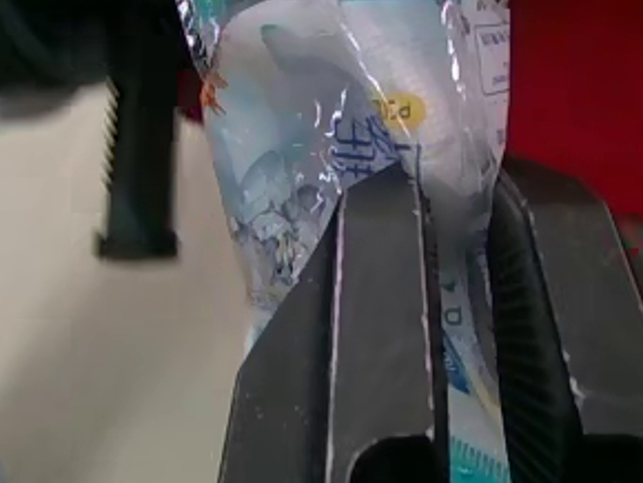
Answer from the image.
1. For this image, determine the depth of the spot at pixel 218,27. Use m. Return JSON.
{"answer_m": 0.120}
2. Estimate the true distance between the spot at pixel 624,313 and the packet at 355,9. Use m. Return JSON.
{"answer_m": 0.045}
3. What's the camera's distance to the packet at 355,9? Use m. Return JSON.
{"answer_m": 0.094}
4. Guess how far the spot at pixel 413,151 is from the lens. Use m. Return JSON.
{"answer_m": 0.088}
